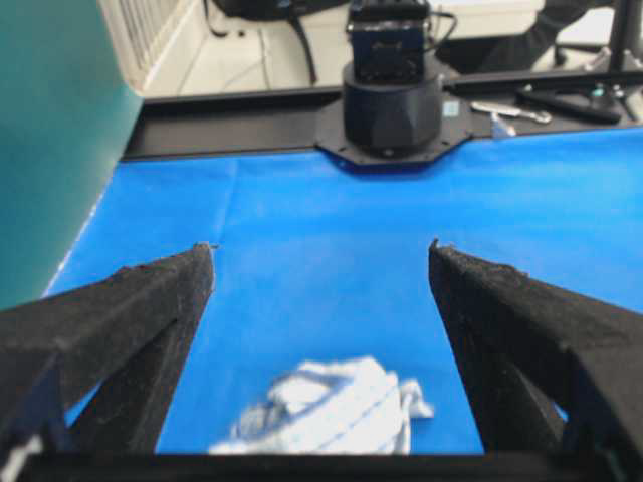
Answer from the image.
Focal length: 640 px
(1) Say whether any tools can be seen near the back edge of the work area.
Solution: Yes, there are some.
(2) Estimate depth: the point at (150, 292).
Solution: Estimated at 0.121 m.
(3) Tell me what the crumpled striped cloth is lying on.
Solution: The crumpled striped cloth is lying on a bright blue surface.
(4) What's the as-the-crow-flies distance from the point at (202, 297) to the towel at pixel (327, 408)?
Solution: The distance is about 0.306 m.
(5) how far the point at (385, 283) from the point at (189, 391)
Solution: Approximately 0.211 m.
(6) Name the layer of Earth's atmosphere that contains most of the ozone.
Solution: The stratosphere
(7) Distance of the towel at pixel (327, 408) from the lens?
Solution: Somewhere near 0.445 m.
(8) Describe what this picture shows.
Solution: Two dark gripper fingers reach over a blue surface with a crumpled striped cloth on it, while a black robot-like base and a few tools sit on a dark rail behind.
